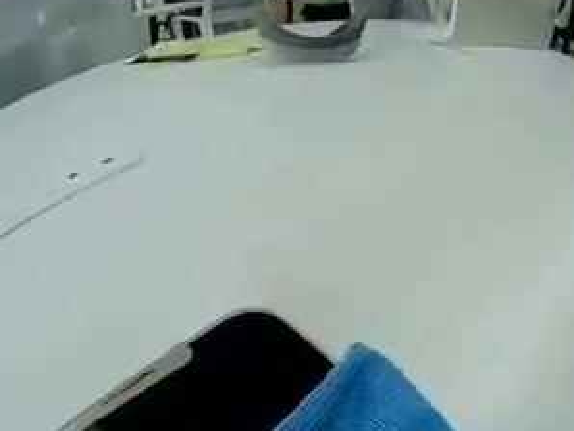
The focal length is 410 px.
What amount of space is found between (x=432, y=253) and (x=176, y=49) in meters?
0.717

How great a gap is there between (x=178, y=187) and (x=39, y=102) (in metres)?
0.559

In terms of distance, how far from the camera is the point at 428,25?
120.2 cm

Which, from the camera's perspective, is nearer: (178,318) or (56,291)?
(178,318)

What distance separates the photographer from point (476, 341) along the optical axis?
0.554 ft

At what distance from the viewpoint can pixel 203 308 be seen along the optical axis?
19.6cm

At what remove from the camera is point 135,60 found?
0.741 m

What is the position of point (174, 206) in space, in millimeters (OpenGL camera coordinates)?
(-78, 9, -277)

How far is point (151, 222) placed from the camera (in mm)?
264

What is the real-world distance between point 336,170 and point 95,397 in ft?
0.738

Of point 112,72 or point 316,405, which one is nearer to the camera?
point 316,405

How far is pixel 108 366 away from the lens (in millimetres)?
169

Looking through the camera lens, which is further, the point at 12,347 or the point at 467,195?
the point at 467,195

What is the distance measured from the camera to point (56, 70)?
6.455ft

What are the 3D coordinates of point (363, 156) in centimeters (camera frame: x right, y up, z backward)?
(6.0, 4.9, -32.8)

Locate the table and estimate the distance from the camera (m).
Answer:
(478, 216), 0.255 m

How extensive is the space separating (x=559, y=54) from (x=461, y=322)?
1.527 m

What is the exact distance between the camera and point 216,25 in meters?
2.402
